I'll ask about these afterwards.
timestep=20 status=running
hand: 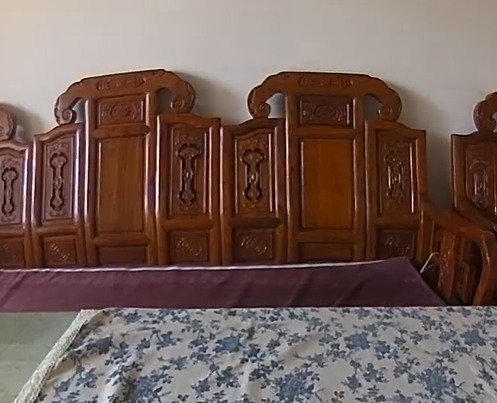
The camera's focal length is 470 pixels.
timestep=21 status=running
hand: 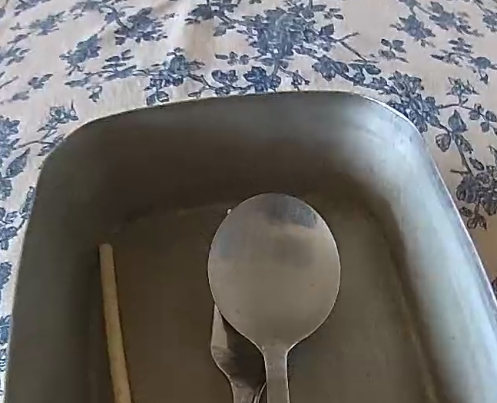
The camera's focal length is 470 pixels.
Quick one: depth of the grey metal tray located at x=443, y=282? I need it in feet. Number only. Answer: 0.4
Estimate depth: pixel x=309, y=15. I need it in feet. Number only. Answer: 1.1
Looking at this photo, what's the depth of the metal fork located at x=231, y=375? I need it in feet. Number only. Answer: 0.5
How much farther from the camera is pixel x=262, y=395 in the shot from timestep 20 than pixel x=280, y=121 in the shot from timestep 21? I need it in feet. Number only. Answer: 1.6
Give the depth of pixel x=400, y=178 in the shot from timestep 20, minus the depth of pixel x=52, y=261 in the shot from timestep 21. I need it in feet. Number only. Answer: 4.7
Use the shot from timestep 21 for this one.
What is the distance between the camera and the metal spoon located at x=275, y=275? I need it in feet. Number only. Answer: 0.5
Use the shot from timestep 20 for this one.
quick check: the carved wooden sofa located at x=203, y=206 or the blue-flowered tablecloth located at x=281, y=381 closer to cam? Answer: blue-flowered tablecloth
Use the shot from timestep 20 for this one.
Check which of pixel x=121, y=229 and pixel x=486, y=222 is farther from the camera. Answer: pixel x=121, y=229
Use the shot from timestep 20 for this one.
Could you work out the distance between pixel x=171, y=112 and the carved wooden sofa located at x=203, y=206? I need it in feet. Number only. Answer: 1.2
